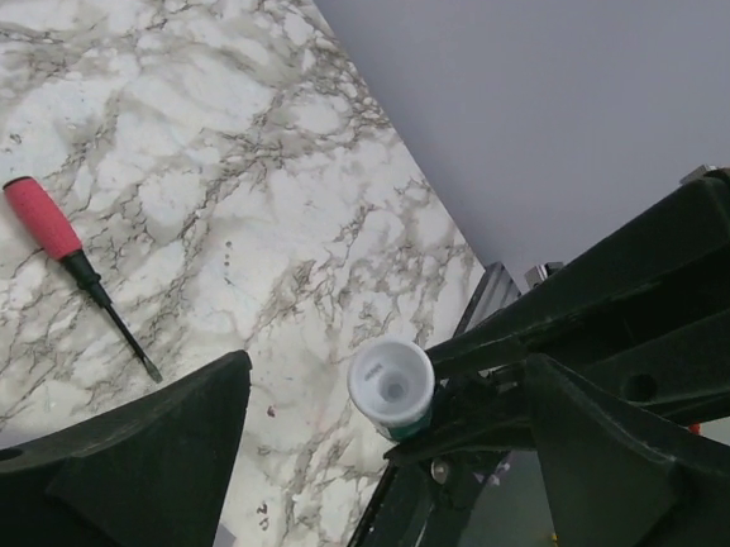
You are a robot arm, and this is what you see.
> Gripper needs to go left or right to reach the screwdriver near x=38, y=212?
left
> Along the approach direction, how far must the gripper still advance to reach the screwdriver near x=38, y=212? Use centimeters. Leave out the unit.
17.2
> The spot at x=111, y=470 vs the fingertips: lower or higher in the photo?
lower
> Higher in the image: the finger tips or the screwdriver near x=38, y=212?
the screwdriver near x=38, y=212
